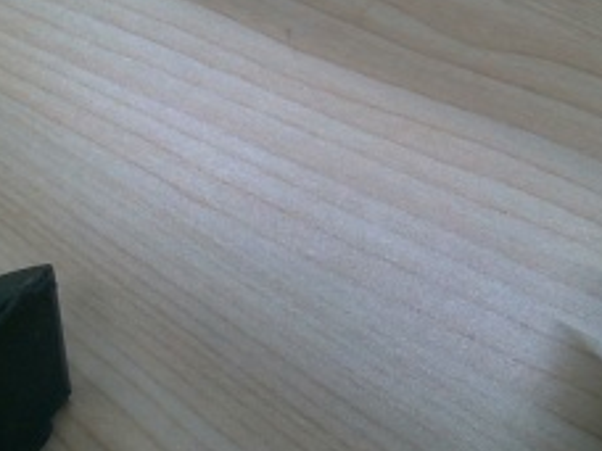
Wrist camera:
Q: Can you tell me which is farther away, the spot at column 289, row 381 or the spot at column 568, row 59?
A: the spot at column 568, row 59
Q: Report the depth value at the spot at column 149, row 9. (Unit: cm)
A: 13.7 centimetres
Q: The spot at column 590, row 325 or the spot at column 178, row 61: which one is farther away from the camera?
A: the spot at column 178, row 61
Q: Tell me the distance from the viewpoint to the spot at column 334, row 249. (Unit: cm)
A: 10.8 centimetres
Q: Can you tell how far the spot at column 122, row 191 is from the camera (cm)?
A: 11.3 centimetres
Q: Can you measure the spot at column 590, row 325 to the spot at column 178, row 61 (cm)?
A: 10.0 centimetres
